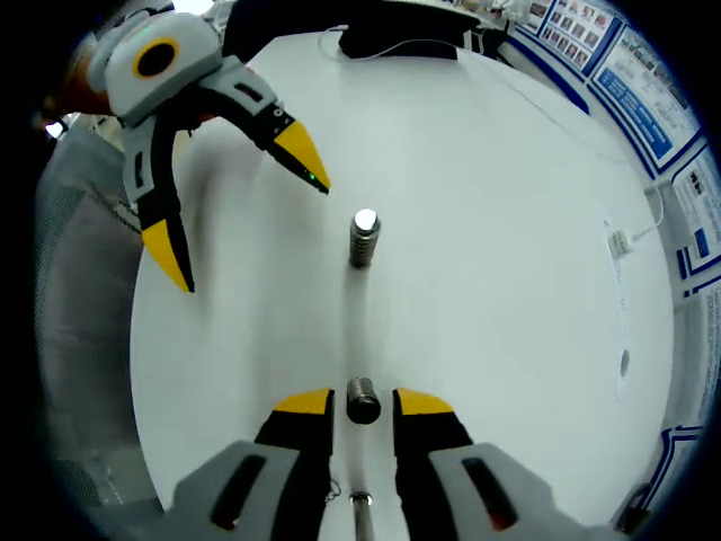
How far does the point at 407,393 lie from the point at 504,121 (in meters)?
0.355

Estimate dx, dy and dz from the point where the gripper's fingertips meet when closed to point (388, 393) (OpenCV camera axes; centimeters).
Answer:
(1.1, 1.6, 2.1)

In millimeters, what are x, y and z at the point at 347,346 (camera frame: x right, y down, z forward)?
(-12, 45, 153)

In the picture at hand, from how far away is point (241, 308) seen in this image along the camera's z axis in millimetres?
154

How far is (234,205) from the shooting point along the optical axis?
174 millimetres

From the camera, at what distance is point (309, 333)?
0.504 ft

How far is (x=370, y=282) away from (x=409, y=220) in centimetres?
5.9

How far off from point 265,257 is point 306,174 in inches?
2.76

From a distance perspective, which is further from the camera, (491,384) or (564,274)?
(564,274)

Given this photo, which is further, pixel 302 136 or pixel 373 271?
pixel 373 271

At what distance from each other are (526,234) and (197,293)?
294 millimetres

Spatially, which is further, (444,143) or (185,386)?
(444,143)

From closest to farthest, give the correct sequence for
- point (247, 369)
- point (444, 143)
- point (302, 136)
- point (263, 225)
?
point (302, 136)
point (247, 369)
point (263, 225)
point (444, 143)

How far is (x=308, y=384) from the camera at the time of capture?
145 millimetres

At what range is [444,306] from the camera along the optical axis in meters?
0.165

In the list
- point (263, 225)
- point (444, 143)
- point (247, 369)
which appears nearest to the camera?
point (247, 369)

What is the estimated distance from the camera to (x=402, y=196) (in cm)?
18.6

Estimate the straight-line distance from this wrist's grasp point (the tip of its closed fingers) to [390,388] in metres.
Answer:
0.028

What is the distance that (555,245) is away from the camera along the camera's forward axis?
0.189 m

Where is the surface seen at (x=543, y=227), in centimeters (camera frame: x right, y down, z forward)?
(18.6, -5.4, 19.3)

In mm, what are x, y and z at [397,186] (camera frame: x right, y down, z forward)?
(27, -77, 188)

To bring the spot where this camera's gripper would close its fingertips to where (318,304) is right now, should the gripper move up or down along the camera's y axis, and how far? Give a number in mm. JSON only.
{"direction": "up", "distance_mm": 44}

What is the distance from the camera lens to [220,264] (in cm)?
16.1

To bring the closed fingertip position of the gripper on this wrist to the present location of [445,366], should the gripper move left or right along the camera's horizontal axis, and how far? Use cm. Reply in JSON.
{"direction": "right", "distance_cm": 5.3}

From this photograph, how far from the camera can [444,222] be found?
182mm

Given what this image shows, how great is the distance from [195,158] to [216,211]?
9.6cm

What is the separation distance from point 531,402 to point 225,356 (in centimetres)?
25.0
